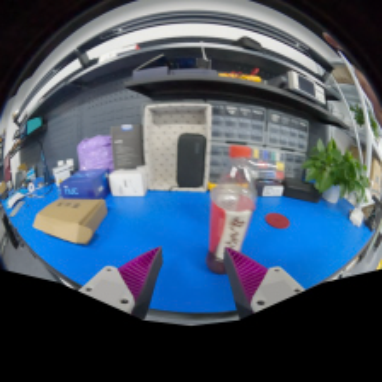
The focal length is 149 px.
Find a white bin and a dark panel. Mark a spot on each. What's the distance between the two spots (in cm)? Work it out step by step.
White bin: at (125, 180), depth ≈ 53.8 cm
Dark panel: at (180, 147), depth ≈ 54.4 cm
Offset across the image ≈ 24.5 cm
Depth offset = 54.4 − 53.8 = 0.6 cm
Total distance = √(offset across the image² + depth offset²) = √(24.5² + 0.6²) = 24.5 cm
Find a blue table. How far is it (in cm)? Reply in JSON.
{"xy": [154, 230], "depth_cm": 37.6}
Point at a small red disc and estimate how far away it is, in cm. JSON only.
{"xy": [280, 218], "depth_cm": 41.6}
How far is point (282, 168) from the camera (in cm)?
59.6
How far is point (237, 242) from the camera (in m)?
0.221
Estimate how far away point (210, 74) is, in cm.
47.0
